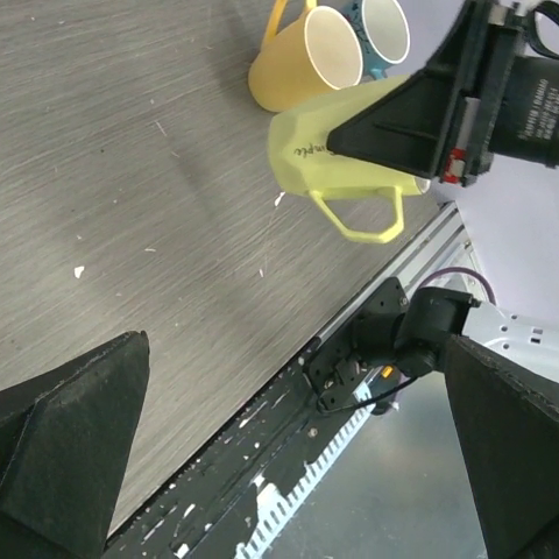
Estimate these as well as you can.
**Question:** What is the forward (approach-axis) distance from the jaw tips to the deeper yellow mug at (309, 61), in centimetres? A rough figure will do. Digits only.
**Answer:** 37

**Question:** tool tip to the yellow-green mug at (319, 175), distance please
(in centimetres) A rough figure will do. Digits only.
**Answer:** 23

